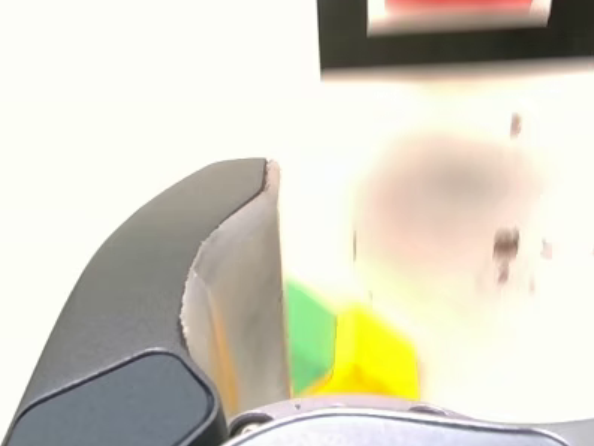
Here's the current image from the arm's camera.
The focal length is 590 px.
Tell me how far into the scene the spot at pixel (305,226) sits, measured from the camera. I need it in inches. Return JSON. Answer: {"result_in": 10}
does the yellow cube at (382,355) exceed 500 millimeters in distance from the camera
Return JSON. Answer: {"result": false}
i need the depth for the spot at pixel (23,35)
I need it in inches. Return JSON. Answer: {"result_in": 9}
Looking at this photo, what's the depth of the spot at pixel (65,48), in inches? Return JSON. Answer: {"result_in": 9}
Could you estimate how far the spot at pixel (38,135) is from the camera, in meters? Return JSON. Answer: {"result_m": 0.25}
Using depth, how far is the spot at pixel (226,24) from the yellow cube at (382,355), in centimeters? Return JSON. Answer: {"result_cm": 16}
